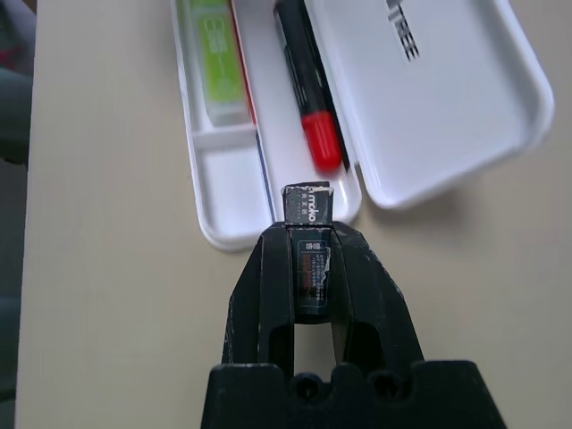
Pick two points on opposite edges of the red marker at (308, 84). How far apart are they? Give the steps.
Real size ≈ 1.6 cm
Edges: (294, 89), (321, 81)
Apparent size = √((321 − 294)² + (89 − 81)²) = 28 px
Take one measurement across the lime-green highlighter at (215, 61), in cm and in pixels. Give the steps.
Real size ≈ 2.4 cm
Edges: (201, 64), (239, 58)
Apparent size = √((239 − 201)² + (64 − 58)²) = 38 px
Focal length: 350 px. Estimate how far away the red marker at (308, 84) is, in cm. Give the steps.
Depth = focal length × real size ÷ apparent size = 350 × 1.6 ÷ 28 = 20.0 cm
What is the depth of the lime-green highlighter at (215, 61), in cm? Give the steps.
Depth = focal length × real size ÷ apparent size = 350 × 2.4 ÷ 38 = 22.1 cm
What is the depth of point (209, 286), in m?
0.179
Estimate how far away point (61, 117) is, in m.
0.200
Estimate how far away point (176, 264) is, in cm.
18.1
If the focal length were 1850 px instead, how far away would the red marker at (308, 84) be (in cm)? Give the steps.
Depth = focal length × real size ÷ apparent size = 1850 × 1.6 ÷ 28 = 105.7 cm
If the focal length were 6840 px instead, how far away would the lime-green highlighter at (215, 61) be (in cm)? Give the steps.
Depth = focal length × real size ÷ apparent size = 6840 × 2.4 ÷ 38 = 432.0 cm
